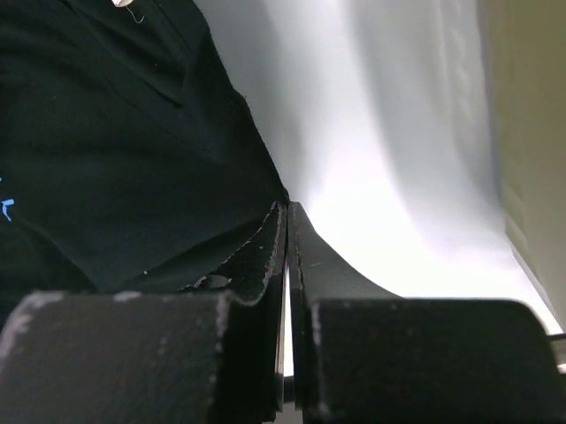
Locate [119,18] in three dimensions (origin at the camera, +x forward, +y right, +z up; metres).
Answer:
(0.192, -0.094, 0.110)

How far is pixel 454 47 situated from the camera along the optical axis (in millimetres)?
181

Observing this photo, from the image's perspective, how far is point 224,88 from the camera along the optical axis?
0.670 ft

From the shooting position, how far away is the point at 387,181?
0.212m

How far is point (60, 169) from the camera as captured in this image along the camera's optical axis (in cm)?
23.1

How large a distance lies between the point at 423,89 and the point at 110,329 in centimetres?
20.0

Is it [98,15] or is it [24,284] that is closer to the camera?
[98,15]

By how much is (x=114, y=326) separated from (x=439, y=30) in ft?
0.676

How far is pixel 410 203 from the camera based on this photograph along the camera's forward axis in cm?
21.4

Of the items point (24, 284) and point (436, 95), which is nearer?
point (436, 95)

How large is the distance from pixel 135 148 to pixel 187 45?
0.241 ft

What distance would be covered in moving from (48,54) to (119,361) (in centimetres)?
24.6

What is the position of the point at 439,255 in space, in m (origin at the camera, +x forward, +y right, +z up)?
(0.224, 0.099, -0.027)

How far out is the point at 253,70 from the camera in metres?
0.200

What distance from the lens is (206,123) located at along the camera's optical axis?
0.678 ft

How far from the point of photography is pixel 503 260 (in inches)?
8.62

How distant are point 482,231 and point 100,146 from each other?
250 mm

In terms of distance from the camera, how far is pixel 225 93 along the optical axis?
8.07 inches

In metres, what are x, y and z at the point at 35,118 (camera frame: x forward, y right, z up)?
(0.223, -0.164, 0.062)

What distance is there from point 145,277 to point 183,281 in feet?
0.092
